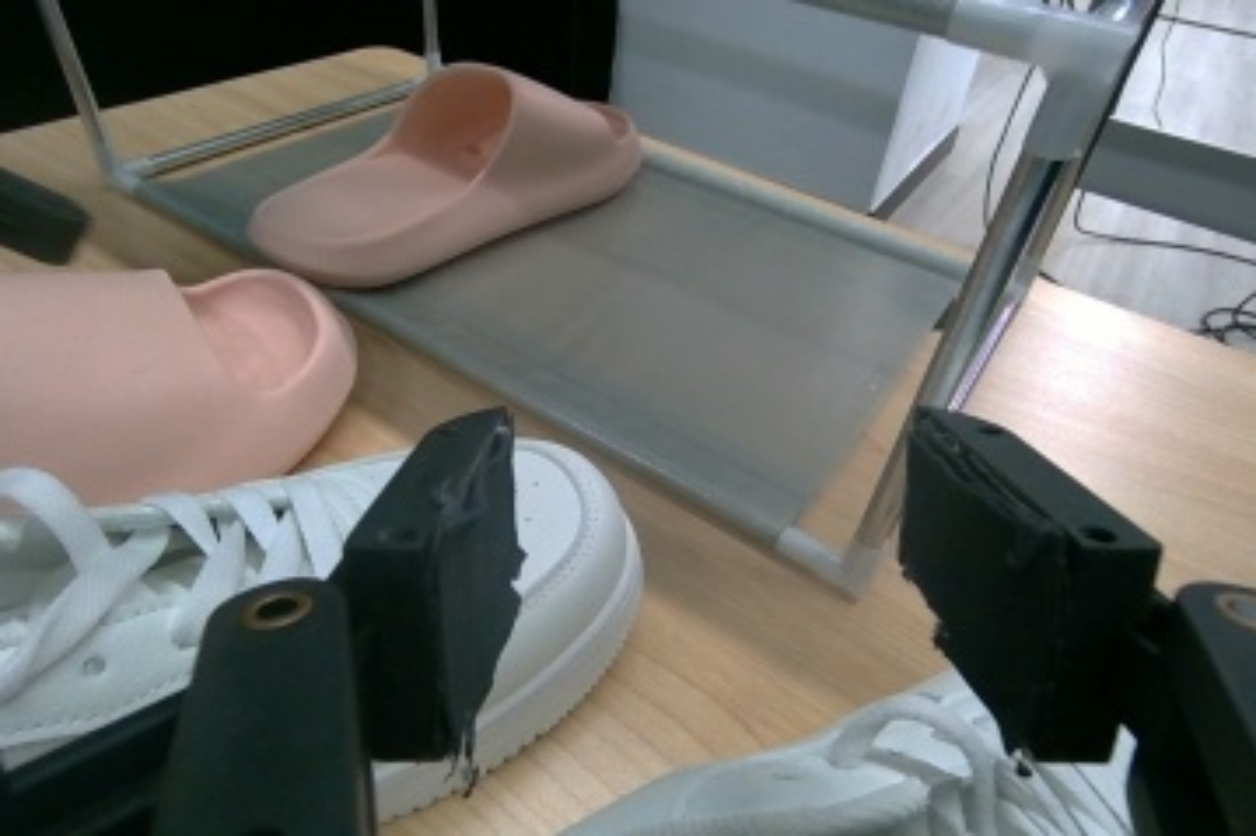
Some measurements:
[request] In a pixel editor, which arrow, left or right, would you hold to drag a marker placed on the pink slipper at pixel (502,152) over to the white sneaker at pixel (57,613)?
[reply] Left.
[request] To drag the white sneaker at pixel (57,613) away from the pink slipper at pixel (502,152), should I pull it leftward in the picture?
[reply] Yes.
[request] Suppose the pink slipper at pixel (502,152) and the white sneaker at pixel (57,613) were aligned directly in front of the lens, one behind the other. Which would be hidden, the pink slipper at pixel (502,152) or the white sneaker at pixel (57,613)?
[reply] The pink slipper.
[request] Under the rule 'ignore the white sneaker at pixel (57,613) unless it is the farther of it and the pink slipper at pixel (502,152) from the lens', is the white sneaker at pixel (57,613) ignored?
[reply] Yes.
